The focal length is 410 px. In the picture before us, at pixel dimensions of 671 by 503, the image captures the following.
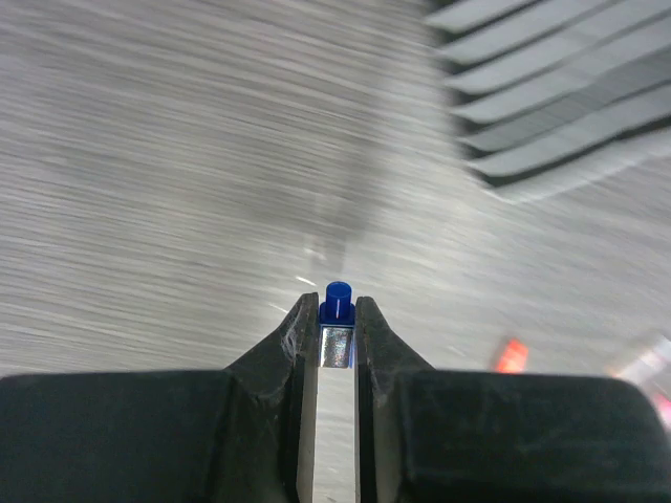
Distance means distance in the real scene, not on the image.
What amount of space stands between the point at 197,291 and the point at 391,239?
88 millimetres

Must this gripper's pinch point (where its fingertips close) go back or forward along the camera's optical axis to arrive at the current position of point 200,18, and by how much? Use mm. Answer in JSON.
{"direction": "back", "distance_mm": 23}

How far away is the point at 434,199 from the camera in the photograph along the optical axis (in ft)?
0.539

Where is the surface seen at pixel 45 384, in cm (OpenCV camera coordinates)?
(-2.5, 1.1, 3.5)

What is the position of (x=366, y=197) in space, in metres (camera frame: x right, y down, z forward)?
(0.012, -0.022, 0.162)

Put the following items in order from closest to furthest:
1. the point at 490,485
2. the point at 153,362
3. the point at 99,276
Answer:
the point at 490,485 → the point at 99,276 → the point at 153,362

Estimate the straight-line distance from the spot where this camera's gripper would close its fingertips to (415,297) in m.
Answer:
0.056

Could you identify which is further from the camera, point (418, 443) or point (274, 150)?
point (274, 150)

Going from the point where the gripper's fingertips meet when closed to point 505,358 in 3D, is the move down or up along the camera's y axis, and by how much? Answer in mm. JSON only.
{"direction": "down", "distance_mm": 37}

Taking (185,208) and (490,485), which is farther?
(185,208)

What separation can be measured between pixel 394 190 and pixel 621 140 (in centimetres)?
8.9

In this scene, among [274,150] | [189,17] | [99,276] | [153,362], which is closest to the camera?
[189,17]

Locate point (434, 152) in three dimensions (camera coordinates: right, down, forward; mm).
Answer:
(37, -38, 154)

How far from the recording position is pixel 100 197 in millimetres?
155

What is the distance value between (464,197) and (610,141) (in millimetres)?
58

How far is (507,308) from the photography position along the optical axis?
0.197 meters

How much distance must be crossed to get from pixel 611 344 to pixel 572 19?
168mm

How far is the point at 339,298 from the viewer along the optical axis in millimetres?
135

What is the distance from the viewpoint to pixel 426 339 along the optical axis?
0.204 m

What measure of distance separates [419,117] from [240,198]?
7.3cm

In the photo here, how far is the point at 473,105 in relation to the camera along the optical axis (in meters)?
0.144

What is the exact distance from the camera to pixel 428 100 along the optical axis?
144mm

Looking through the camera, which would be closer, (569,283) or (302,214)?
(302,214)

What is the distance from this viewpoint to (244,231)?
0.546 feet

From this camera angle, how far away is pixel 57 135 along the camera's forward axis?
5.60 inches

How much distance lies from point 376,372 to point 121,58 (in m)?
0.127

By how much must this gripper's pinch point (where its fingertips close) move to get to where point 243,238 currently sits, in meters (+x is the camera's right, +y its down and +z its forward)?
(-0.035, -0.023, 0.019)
